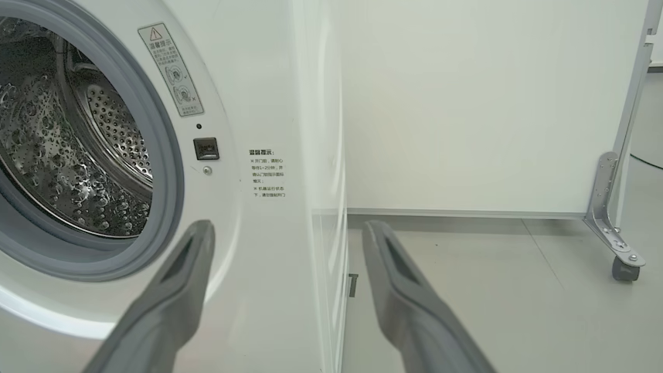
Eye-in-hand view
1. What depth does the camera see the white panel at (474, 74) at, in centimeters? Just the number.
76.3
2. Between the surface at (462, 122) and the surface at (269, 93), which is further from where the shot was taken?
surface at (462, 122)
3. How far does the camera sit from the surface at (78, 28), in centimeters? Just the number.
26.2
